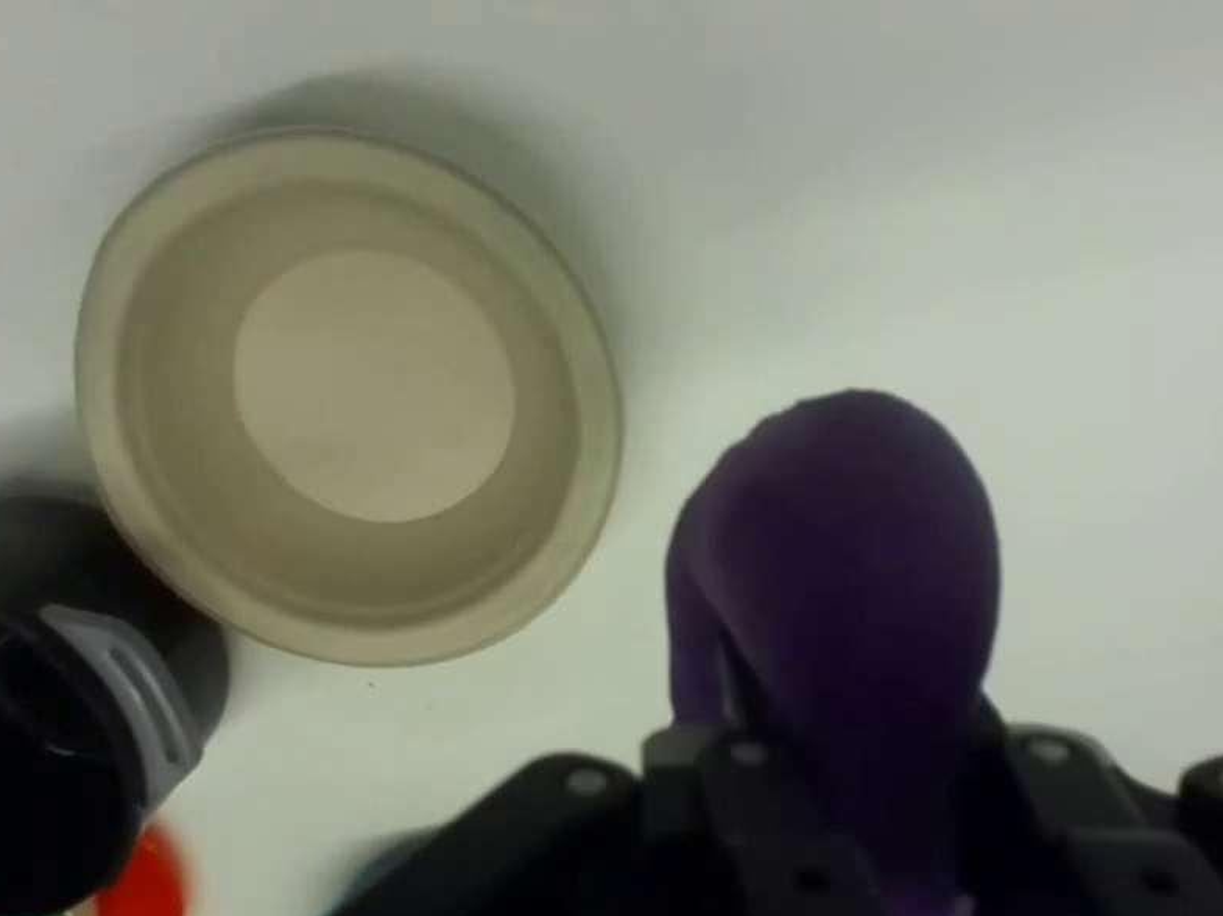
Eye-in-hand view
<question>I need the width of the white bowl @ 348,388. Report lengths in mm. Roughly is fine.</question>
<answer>152 millimetres</answer>
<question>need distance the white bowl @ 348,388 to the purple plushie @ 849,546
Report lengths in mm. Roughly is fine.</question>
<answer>242 millimetres</answer>
